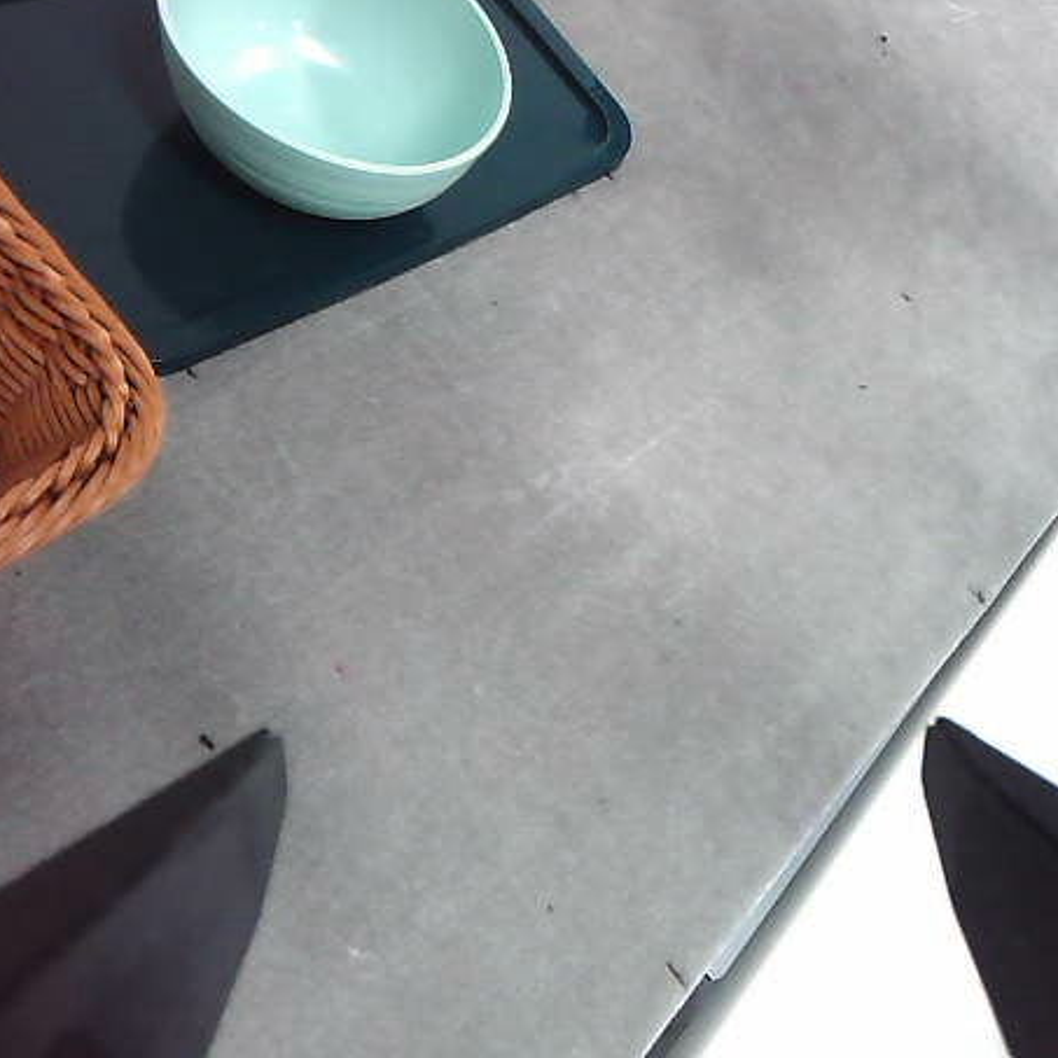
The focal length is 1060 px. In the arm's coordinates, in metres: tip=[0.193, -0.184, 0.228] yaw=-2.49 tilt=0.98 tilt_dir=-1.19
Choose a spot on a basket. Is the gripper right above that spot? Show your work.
Basket: pixel (1, 393)
Spot straight below the gripper: (321, 999)
Error right in the image ≈ -0.114 m
Error up in the image ≈ 0.141 m
Image right, in the arm's axes = (cos(yaw), sin(yaw)) = (cos(-2.49), sin(-2.49)) = (-0.795, -0.606)
Image up, in the arm's axes = (-sin(yaw), cos(yaw)) = (0.606, -0.795)
Move = error right · image right + error up · image up = -0.114 · (-0.795, -0.606) + 0.141 · (0.606, -0.795) = (0.176, -0.043) m
New position = tip + move = (0.193, -0.184) + (0.176, -0.043) = (0.369, -0.227) m
Distance to move = √(0.176² + (-0.043)²) = 0.181 m
Lined up (within 0.02 m)? 0.181 ≥ 0.02, so no
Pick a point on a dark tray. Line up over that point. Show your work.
Dark tray: pixel (38, 52)
Spot straight below the gripper: (321, 999)
Error right in the image ≈ -0.145 m
Error up in the image ≈ 0.294 m
Image right, in the arm's axes = (cos(yaw), sin(yaw)) = (cos(-2.49), sin(-2.49)) = (-0.795, -0.606)
Image up, in the arm's axes = (-sin(yaw), cos(yaw)) = (0.606, -0.795)
Move = error right · image right + error up · image up = -0.145 · (-0.795, -0.606) + 0.294 · (0.606, -0.795) = (0.293, -0.146) m
New position = tip + move = (0.193, -0.184) + (0.293, -0.146) = (0.486, -0.330) m
Distance to move = √(0.293² + (-0.146)²) = 0.327 m
Lined up before the move (within 0.02 m)? 0.327 ≥ 0.02, so no
